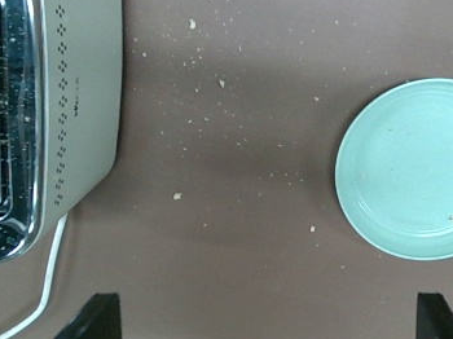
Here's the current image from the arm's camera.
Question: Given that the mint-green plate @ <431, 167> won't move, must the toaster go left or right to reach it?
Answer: Right.

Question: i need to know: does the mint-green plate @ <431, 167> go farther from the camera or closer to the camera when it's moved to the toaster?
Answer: Closer.

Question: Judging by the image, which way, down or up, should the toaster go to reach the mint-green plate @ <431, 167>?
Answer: Down.

